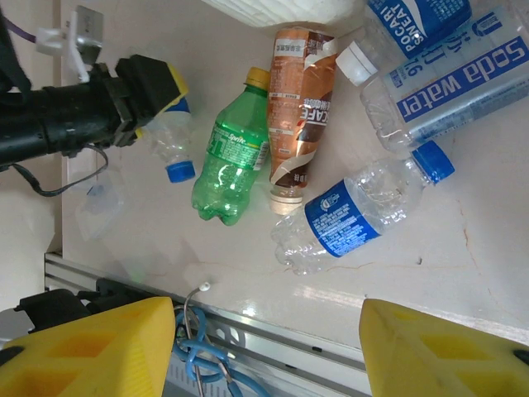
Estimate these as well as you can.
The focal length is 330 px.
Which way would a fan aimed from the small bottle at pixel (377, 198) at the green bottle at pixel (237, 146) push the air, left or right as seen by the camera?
Left.
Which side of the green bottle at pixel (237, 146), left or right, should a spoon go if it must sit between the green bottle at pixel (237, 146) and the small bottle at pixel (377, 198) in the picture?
Right.
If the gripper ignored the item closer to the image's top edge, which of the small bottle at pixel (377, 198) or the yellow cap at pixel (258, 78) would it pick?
The small bottle.
